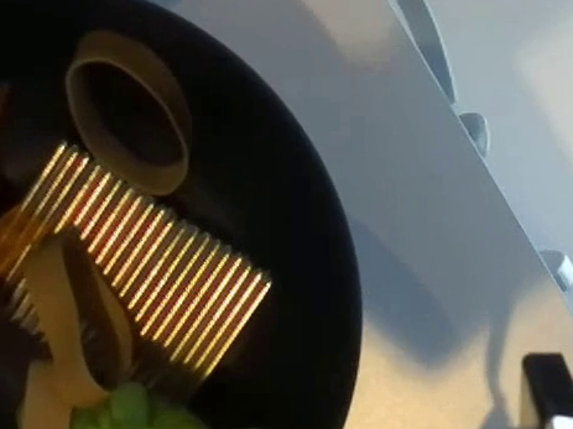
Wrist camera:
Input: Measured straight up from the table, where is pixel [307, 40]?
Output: 0 mm
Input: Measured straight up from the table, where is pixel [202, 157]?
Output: 31 mm
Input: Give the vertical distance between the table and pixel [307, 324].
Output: 58 mm
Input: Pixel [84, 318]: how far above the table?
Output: 54 mm
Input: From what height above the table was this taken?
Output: 321 mm
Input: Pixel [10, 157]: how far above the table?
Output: 40 mm
